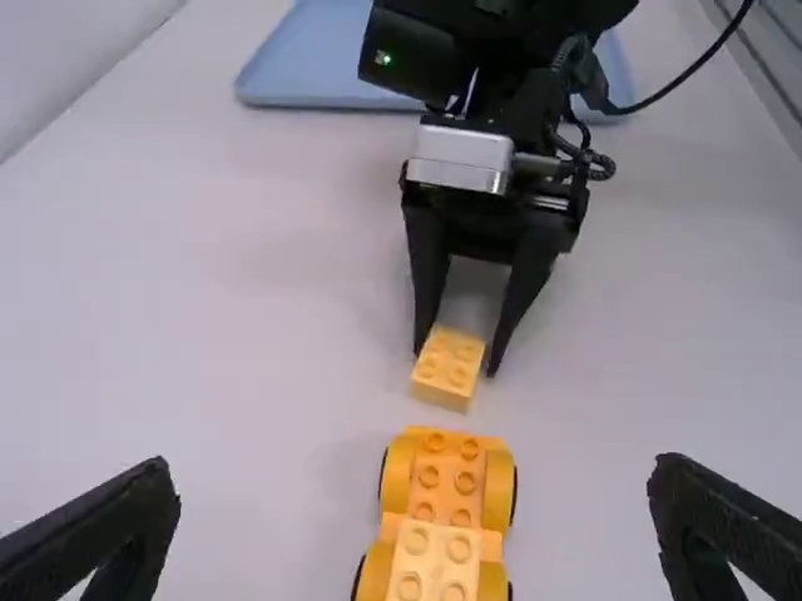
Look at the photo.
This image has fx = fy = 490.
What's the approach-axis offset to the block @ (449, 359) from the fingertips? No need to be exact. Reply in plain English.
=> Something like 15cm.
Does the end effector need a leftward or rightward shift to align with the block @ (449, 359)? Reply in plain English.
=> Right!
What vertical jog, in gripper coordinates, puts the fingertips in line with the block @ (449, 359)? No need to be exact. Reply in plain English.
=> Shift 7cm down.
